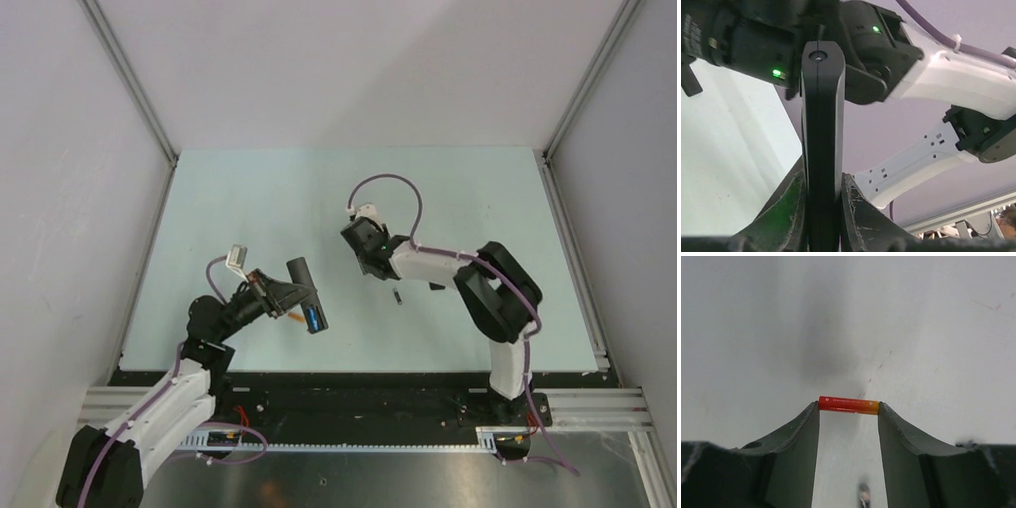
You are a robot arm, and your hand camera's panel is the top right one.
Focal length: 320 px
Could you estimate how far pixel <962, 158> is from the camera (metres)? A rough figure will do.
0.45 m
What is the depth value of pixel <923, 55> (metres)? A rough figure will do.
0.27 m
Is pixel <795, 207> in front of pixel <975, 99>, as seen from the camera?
yes
